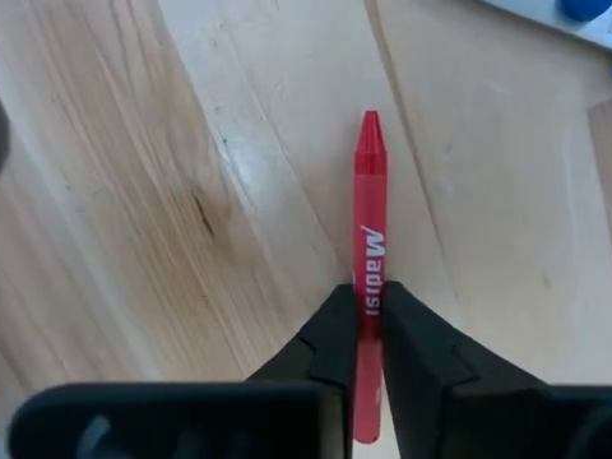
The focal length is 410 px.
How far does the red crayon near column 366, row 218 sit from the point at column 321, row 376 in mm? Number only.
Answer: 35
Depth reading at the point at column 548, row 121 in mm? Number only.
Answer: 81
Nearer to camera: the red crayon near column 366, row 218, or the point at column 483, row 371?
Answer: point at column 483, row 371
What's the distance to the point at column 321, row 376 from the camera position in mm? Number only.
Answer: 61
